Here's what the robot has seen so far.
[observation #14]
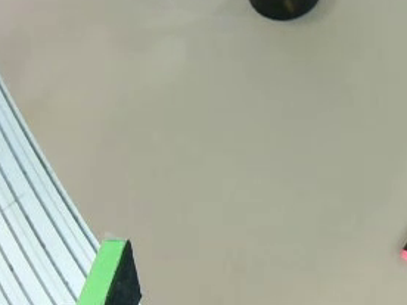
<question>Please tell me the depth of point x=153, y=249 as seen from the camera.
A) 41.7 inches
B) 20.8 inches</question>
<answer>B</answer>
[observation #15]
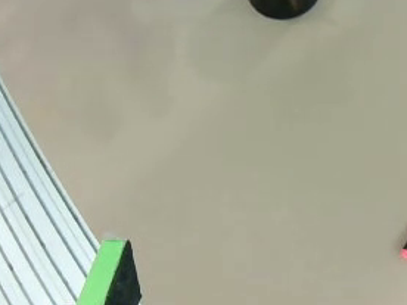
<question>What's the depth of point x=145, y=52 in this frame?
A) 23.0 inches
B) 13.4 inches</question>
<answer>A</answer>
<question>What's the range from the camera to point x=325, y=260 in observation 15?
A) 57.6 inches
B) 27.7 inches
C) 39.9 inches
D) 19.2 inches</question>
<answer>D</answer>
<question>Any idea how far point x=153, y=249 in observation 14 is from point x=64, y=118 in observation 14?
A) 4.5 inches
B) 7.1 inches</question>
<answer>B</answer>
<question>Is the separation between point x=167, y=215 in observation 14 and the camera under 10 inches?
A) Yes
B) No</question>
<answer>B</answer>
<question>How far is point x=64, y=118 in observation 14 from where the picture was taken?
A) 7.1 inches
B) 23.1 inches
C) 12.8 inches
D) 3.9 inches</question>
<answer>B</answer>
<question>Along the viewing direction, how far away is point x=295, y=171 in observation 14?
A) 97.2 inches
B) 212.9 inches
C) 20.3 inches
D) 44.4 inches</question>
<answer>C</answer>
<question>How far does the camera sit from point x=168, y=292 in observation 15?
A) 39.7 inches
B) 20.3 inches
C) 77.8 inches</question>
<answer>B</answer>
